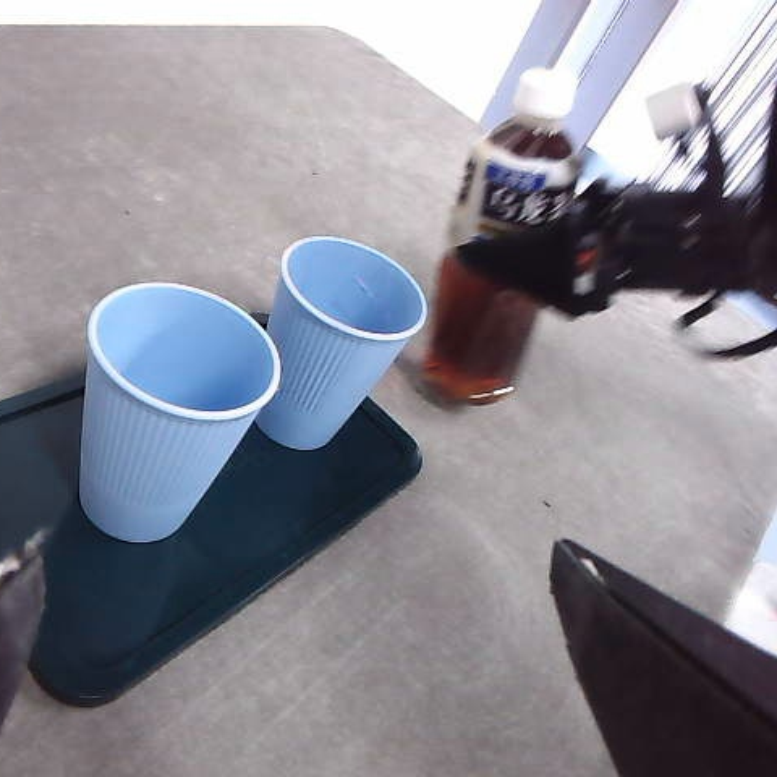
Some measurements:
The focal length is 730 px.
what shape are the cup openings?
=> Round
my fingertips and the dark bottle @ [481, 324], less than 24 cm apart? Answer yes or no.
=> no
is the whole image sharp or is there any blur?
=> The cups look fairly sharp, but the bottle and the gripper holding it are blurred.
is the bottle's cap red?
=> No, the bottle's cap is white.
